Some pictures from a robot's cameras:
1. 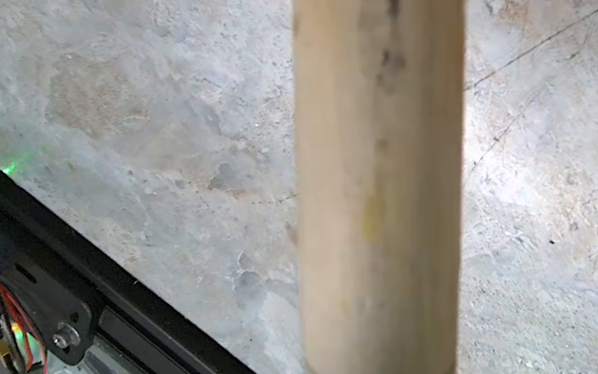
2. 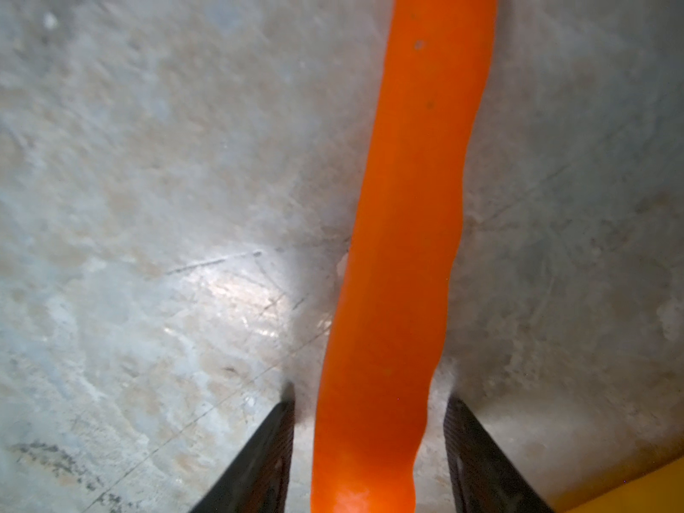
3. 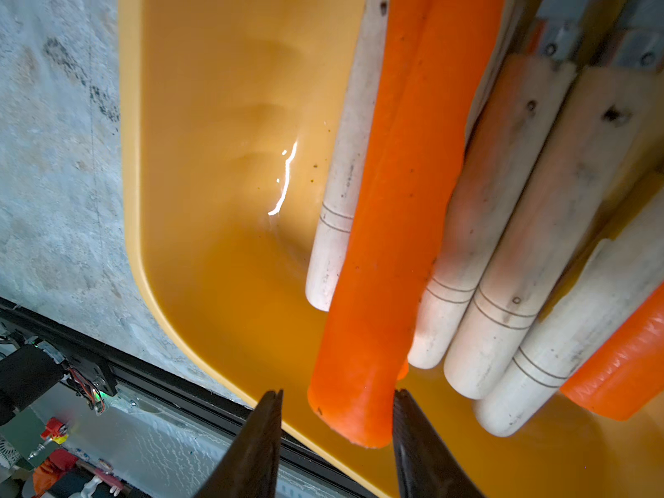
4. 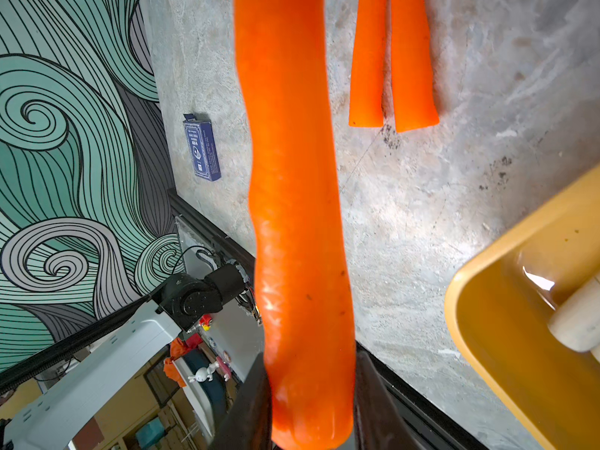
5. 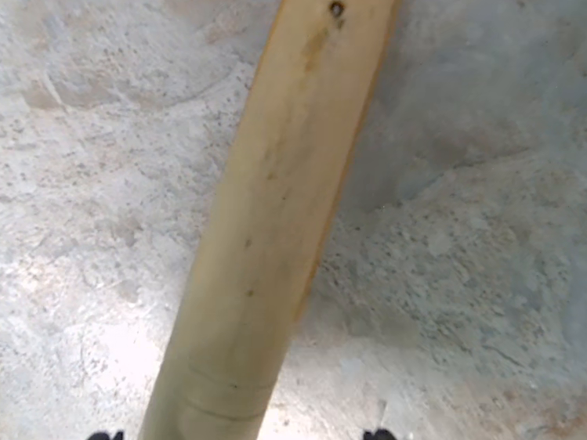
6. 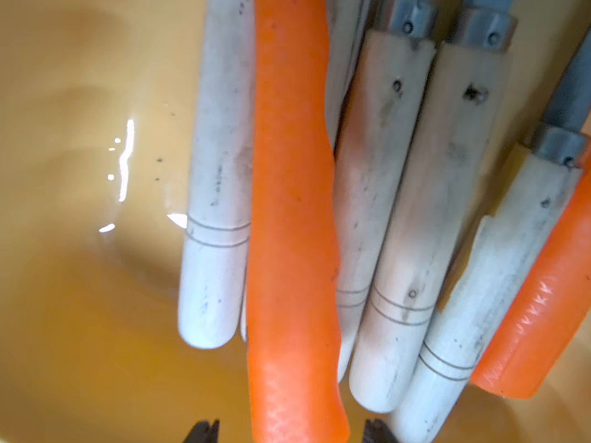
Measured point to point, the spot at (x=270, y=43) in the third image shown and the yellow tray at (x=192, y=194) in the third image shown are 2.3 inches apart.
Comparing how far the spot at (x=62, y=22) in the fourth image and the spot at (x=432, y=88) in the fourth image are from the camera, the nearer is the spot at (x=432, y=88) in the fourth image.
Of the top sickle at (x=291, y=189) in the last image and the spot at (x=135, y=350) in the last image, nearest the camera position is the top sickle at (x=291, y=189) in the last image.
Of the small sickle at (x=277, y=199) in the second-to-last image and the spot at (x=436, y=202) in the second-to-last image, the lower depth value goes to the small sickle at (x=277, y=199) in the second-to-last image.
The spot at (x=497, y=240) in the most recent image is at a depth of 5.1 inches.
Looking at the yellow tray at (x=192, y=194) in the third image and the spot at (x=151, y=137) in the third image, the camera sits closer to the spot at (x=151, y=137) in the third image.
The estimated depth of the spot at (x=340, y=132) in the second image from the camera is 2.5 inches.
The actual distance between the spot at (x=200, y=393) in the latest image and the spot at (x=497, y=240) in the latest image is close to 5.1 inches.
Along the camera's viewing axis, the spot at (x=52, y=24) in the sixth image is 3.5 inches out.
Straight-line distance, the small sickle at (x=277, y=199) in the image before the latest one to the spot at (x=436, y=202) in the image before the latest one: 1.5 inches.
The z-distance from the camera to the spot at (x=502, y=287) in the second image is 2.9 inches.
